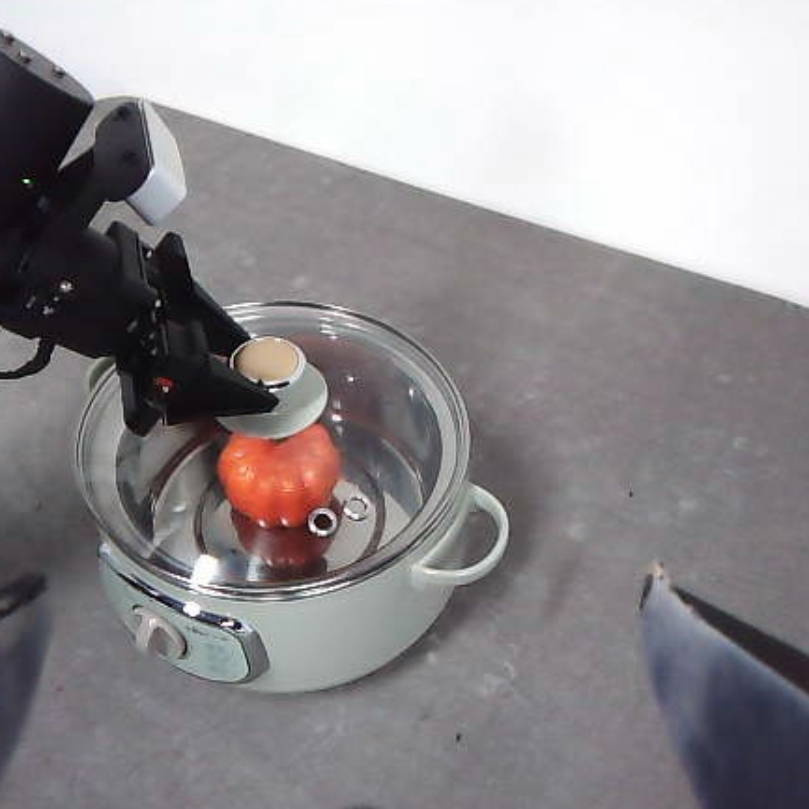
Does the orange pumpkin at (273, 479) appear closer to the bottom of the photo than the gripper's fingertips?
no

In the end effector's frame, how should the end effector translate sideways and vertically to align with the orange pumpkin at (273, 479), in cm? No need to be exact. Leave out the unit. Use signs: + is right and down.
[-5, 15]

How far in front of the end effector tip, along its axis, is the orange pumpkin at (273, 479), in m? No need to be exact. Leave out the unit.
0.38

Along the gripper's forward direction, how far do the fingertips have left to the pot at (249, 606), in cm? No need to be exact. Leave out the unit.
27

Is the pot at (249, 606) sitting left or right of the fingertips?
left

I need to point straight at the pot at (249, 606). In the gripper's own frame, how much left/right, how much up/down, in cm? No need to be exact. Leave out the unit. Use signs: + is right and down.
[-5, 18]

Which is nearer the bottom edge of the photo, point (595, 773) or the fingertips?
point (595, 773)

